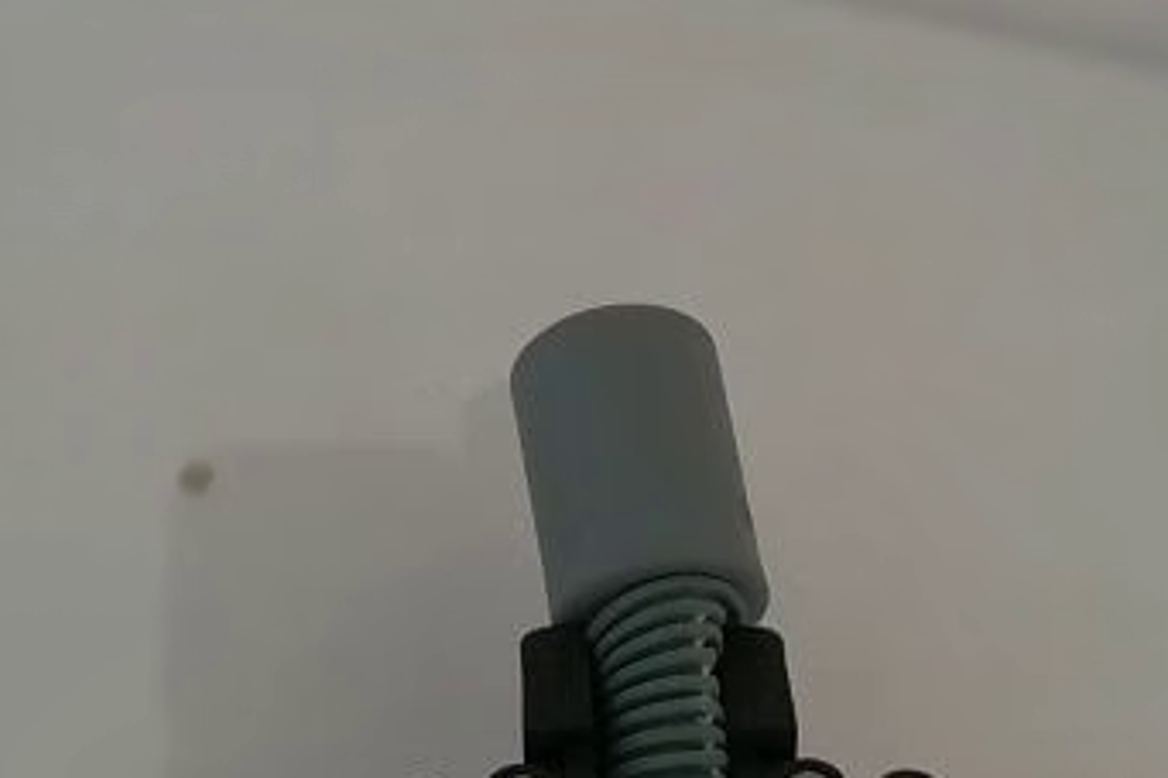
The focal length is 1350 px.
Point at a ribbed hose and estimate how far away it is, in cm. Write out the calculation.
Pixel: (655, 639)
Endpoints: (604, 758), (727, 764)
Apparent size = √((727 − 604)² + (764 − 758)²) = 123 px
True size ≈ 1.5 cm
Distance from the camera = focal length × true size / apparent size = 1350 × 1.5 / 123 = 16.5 cm
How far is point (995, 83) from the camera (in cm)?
31.6
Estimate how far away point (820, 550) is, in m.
0.241
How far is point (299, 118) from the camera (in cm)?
28.6
